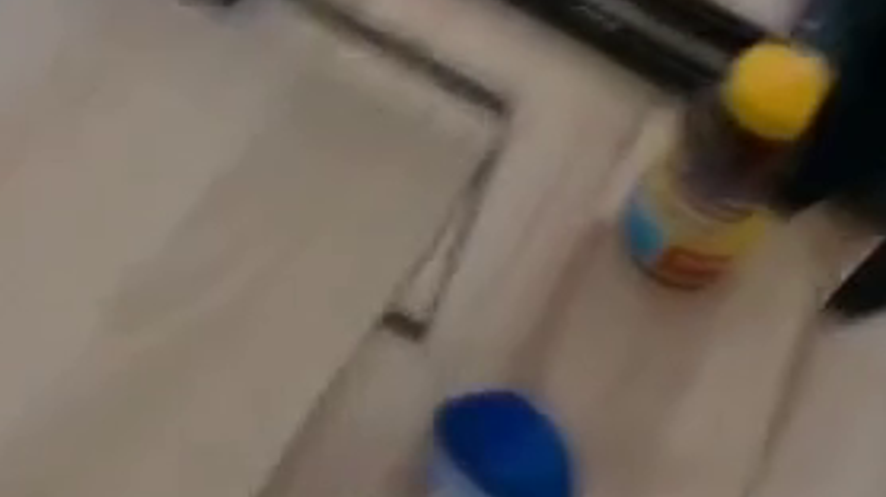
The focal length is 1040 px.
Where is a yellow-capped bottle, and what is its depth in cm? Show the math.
Position in the image: (699, 215)
Edges: (658, 279), (801, 49)
Span in the image = √((801 - 658)² + (279 - 49)²) = 271 px
Physical span ≈ 14.2 cm
Depth = focal length · physical span / span in the image = 1040 · 14.2 / 271 = 54.5 cm
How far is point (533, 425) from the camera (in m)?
0.429
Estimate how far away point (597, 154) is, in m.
0.618
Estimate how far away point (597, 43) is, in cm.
65.4
